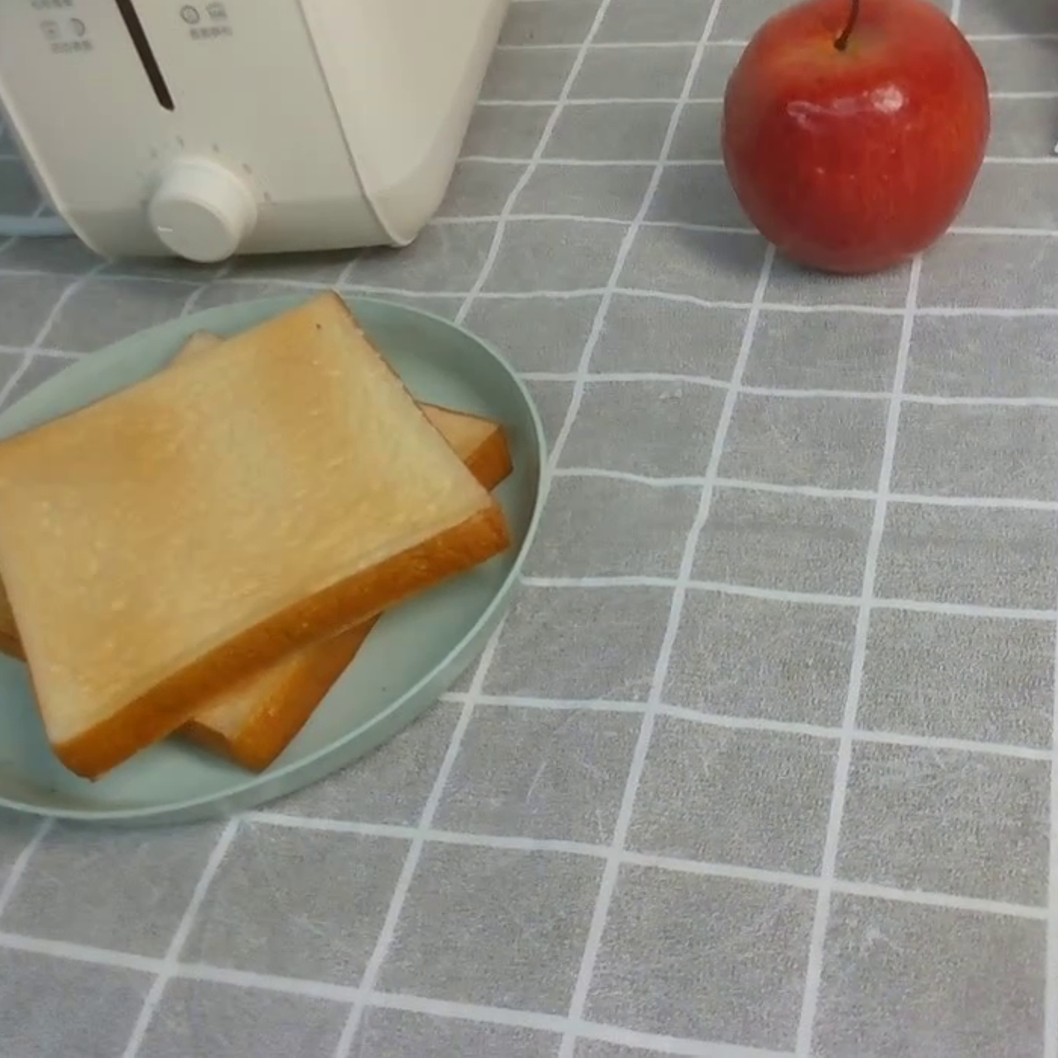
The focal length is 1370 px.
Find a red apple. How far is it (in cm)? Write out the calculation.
Pixel: (856, 88)
Edges: (723, 117), (985, 143)
Apparent size = √((985 - 723)² + (143 - 117)²) = 263 px
Physical size ≈ 7.8 cm
Distance from the camera = focal length × physical size / apparent size = 1370 × 7.8 / 263 = 40.6 cm
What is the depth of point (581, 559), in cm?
37.8
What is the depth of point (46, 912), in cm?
32.7
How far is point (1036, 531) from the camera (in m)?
0.362
